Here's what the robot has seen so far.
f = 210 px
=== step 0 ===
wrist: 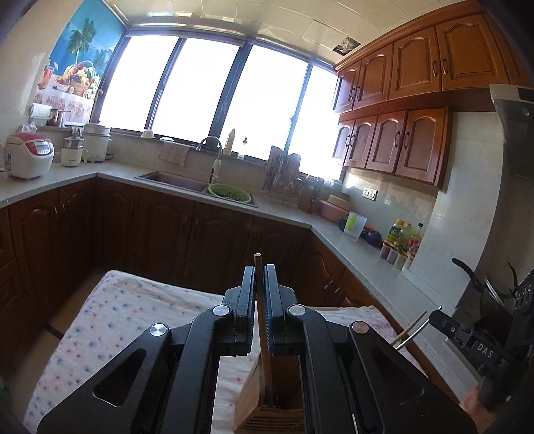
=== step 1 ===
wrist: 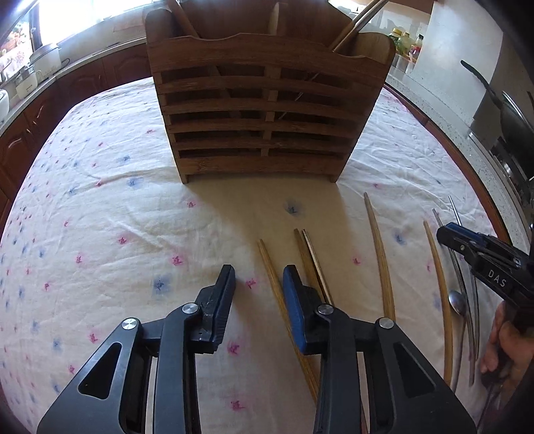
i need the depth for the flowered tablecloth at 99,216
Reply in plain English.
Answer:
In this image, the depth of the flowered tablecloth at 99,216 is roughly 13.8 centimeters.
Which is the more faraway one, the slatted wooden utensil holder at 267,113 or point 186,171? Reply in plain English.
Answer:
Comparing point 186,171 and the slatted wooden utensil holder at 267,113, the more distant object is point 186,171.
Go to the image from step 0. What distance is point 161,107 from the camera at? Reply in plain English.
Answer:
In camera coordinates, point 161,107 has a depth of 159.5 centimeters.
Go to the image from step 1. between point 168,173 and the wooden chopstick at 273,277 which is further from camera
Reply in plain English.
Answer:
Between point 168,173 and the wooden chopstick at 273,277, the one lying at greater depth is point 168,173.
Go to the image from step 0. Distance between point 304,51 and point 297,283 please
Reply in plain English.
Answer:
The 3D distance between point 304,51 and point 297,283 comes to 209.7 centimeters.
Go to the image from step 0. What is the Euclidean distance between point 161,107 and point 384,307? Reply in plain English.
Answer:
The direct distance between point 161,107 and point 384,307 works out to 216.9 centimeters.
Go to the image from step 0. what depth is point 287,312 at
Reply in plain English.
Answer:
The range from the camera to point 287,312 is 8.0 centimeters.
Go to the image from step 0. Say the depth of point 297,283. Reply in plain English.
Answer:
Along the camera's viewing axis, point 297,283 is 124.7 centimeters out.
